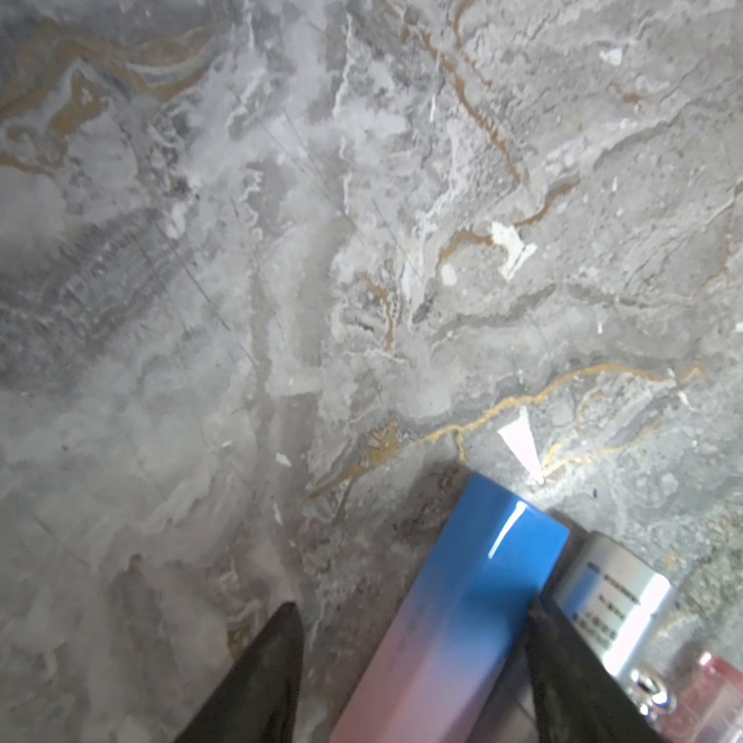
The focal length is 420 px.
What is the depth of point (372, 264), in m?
0.100
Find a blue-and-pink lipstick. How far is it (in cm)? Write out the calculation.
Pixel: (475, 580)
Opposite edges: (400, 606), (503, 662)
Size in the image = √((503 − 400)² + (662 − 606)²) = 117 px
True size ≈ 2.5 cm
Distance = focal length × true size / size in the image = 420 × 2.5 / 117 = 9.0 cm
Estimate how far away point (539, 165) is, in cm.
10.9
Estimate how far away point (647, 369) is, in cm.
11.8
